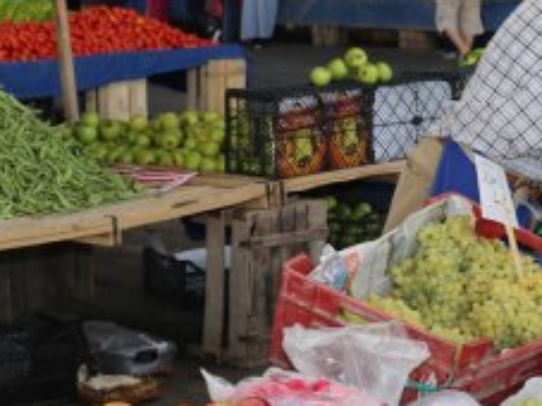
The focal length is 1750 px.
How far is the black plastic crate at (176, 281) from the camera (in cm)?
784.4
